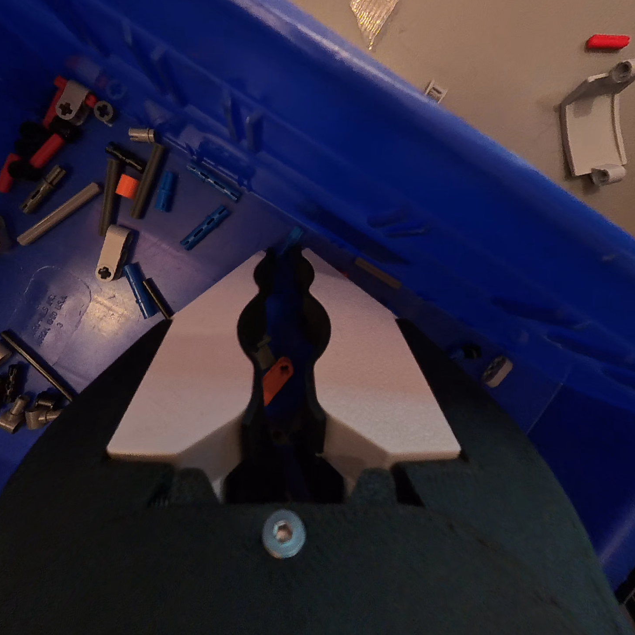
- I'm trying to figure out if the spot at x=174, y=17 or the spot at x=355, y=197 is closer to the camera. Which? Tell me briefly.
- That's the spot at x=174, y=17.
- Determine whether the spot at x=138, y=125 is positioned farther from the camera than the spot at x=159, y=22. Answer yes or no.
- yes
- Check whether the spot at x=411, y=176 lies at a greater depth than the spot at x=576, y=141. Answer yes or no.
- no
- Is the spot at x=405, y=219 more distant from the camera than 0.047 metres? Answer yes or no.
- yes
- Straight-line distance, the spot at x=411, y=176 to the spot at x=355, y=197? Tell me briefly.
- About 0.024 metres, straight-line.
